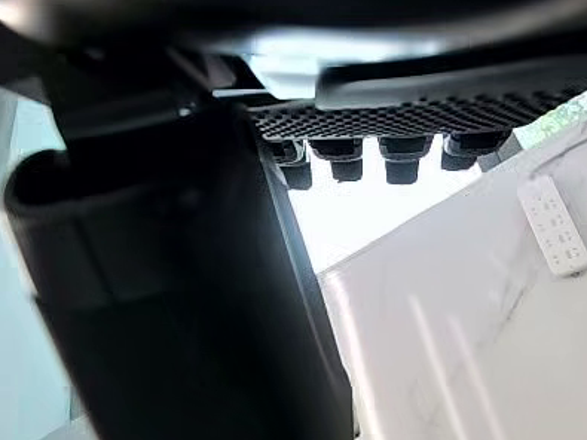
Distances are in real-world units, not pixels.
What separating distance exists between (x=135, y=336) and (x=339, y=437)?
1.33 inches

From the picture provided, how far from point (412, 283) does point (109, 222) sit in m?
1.038

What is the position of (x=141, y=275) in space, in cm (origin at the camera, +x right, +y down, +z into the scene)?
(-1.6, 0.6, 5.0)

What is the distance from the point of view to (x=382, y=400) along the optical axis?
3.142 ft

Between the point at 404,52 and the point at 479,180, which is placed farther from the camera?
the point at 479,180

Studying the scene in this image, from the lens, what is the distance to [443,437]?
2.731 feet

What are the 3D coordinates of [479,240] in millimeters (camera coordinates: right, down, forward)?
(414, 43, 959)

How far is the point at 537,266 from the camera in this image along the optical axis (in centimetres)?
84.6

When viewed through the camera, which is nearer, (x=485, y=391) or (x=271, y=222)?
(x=271, y=222)

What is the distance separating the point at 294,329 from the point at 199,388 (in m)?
0.013

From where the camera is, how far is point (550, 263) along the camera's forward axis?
2.661 feet

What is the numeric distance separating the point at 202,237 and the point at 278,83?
0.025 metres

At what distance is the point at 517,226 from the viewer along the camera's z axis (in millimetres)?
910

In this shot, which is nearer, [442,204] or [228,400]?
[228,400]

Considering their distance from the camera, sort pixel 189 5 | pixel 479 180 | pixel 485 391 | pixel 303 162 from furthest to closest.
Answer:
pixel 479 180 > pixel 485 391 > pixel 303 162 > pixel 189 5

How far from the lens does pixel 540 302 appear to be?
2.665 feet

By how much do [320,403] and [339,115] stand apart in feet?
0.164

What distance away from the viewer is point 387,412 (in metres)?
0.939

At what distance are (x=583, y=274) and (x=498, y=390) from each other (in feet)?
0.908

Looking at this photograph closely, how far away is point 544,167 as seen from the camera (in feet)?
3.031

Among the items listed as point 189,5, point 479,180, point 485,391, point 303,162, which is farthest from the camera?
point 479,180

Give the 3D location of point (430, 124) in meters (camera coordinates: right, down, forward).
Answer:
(0.026, -0.018, 0.085)

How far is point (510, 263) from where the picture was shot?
88.7 centimetres
